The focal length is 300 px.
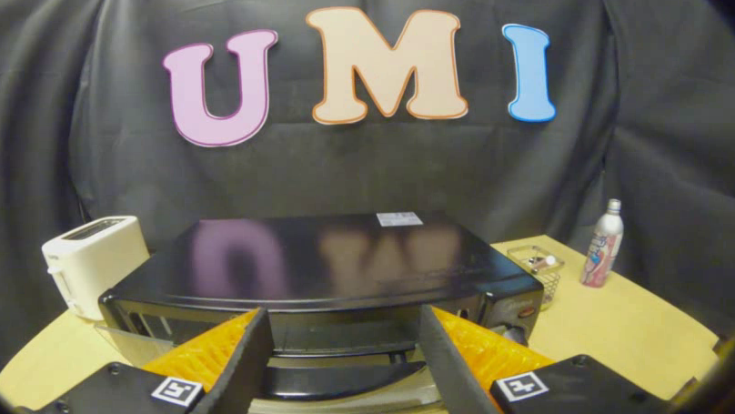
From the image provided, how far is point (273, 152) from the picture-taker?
24.92 inches

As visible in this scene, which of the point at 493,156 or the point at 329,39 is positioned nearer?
the point at 329,39

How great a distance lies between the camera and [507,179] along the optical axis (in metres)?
0.717

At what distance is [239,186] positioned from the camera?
0.649 metres

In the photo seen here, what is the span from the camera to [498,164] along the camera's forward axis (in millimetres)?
701

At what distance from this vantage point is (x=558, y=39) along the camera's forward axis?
0.605 metres

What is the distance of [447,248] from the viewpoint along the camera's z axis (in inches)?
10.23

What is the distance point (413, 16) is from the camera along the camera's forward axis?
21.97 inches

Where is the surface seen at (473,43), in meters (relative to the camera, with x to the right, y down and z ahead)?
(0.267, -0.457, 0.594)

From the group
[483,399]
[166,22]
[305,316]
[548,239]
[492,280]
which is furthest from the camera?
[548,239]

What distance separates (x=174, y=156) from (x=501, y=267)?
0.724 meters

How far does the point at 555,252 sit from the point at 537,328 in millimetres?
351

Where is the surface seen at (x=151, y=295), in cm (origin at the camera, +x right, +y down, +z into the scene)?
(-15.5, 7.5, 16.6)

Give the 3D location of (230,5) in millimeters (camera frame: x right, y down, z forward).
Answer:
(-325, -565, 504)

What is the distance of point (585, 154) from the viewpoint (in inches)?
29.24

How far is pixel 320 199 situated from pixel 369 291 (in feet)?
1.660

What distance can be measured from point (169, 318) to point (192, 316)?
0.024 metres

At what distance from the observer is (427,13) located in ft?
1.829

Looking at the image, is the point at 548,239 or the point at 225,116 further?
the point at 548,239

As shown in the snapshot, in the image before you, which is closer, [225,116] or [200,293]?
[200,293]

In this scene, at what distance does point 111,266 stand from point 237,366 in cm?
48.8

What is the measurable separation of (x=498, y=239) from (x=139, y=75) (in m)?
1.096

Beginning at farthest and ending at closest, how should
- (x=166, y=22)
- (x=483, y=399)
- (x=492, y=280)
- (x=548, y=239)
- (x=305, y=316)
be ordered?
(x=548, y=239) → (x=166, y=22) → (x=492, y=280) → (x=305, y=316) → (x=483, y=399)
